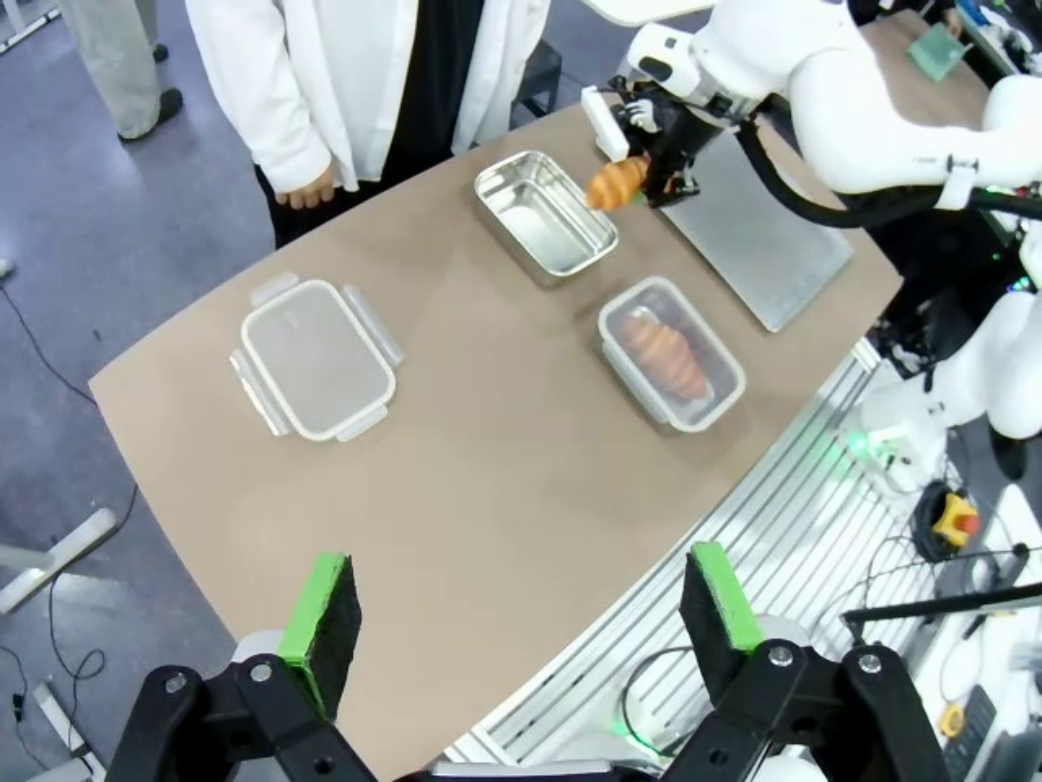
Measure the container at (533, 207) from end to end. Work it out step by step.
Real size ≈ 18.8 cm
Opposite edges: (498, 163), (586, 267)
Size in the image = sqrt((586 - 498)^2 + (267 - 163)^2) = 136 px
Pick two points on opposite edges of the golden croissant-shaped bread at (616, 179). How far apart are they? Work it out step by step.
Real size ≈ 4.6 cm
Opposite edges: (604, 166), (631, 197)
Size in the image = sqrt((631 - 604)^2 + (197 - 166)^2) = 41 px
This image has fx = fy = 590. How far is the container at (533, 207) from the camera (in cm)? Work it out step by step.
Depth = focal length * real size / size in the image = 590 * 18.8 / 136 = 81.6 cm
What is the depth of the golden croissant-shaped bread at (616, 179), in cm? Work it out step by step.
Depth = focal length * real size / size in the image = 590 * 4.6 / 41 = 66.2 cm
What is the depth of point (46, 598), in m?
1.218
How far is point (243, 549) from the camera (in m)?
0.584
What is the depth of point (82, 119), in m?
1.640
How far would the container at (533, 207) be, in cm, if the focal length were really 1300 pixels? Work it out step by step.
Depth = focal length * real size / size in the image = 1300 * 18.8 / 136 = 179.7 cm
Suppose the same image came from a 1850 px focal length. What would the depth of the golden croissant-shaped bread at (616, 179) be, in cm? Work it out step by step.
Depth = focal length * real size / size in the image = 1850 * 4.6 / 41 = 207.6 cm
